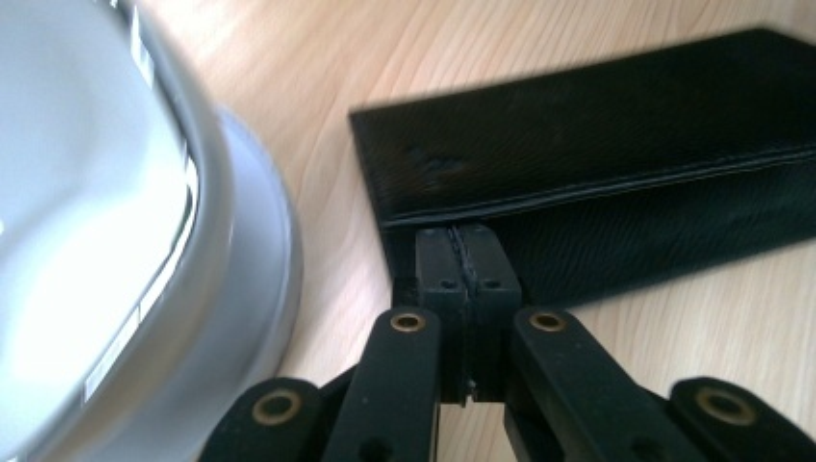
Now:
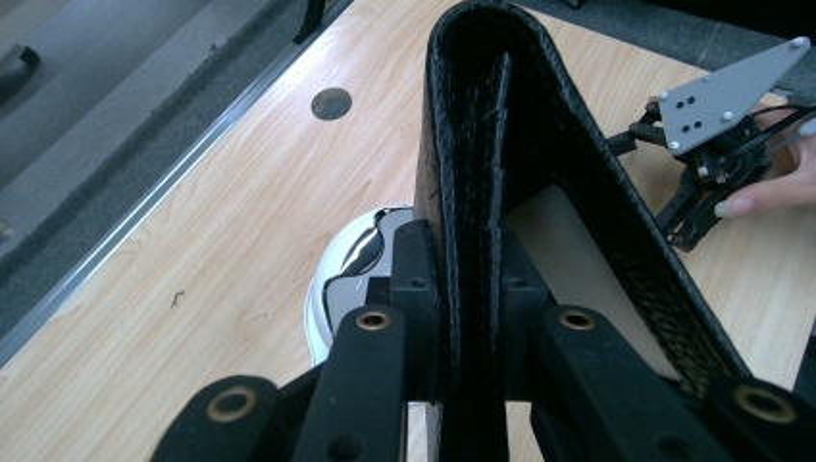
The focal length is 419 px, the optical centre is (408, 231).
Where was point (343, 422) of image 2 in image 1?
on the gripper
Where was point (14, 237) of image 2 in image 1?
out of view
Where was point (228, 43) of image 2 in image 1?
out of view
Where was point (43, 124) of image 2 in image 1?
out of view
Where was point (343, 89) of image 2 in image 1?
out of view
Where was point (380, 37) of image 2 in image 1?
out of view
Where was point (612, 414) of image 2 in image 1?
on the gripper
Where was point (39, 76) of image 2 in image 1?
out of view
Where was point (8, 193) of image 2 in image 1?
out of view
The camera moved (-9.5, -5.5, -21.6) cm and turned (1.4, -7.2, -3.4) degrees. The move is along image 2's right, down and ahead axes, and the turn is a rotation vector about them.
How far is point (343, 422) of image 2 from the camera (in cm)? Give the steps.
Same point in image 1: it moves with the camera, so can't triangulate
Depth by eye ≈ 5.3 cm
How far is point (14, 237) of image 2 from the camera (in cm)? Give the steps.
Same point in image 1: out of view, so can't triangulate
Depth by eye ≈ 113.6 cm
